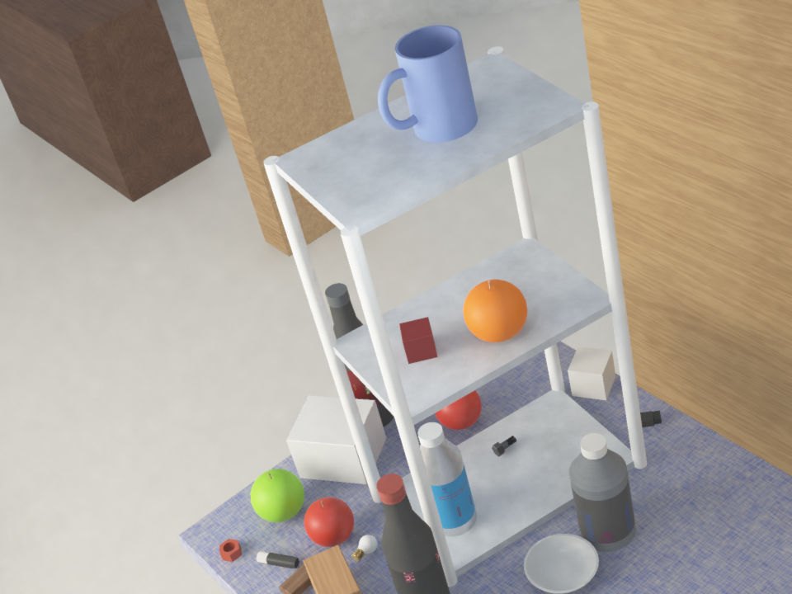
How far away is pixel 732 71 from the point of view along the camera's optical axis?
173.5cm

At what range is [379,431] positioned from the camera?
6.046 ft

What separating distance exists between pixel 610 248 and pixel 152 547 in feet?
5.498

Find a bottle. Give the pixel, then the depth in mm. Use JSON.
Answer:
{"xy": [447, 480], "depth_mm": 1629}

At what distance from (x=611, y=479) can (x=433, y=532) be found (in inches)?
8.54

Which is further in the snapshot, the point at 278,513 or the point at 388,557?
the point at 278,513

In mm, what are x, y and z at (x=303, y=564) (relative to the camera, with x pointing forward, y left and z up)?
(1704, 117, -338)

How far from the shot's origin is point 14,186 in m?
4.196

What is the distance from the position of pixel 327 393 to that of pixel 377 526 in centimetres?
140.6

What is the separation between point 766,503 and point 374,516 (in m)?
0.495

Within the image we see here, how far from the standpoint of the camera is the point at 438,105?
1.380 meters

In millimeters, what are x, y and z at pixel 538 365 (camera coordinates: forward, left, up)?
(1916, -202, -98)

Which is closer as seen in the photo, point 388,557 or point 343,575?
point 388,557

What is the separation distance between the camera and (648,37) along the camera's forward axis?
183.0cm

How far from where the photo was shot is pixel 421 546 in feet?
4.961

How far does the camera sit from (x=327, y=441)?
1.778 meters

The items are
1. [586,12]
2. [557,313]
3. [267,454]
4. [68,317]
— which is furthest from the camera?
[68,317]

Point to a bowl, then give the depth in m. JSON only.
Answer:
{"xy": [561, 563], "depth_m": 1.631}

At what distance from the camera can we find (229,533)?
1.791 metres
